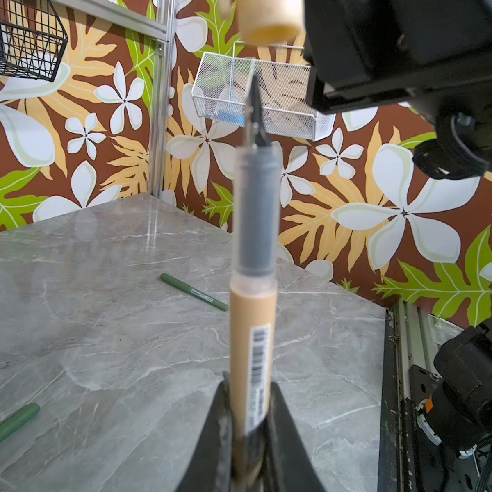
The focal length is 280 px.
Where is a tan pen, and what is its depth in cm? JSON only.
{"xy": [257, 173], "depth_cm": 5.4}
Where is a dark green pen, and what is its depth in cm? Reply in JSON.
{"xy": [167, 277], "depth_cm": 51.1}
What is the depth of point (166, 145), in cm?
80.4
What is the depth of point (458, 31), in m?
0.073
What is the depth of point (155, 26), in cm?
63.5
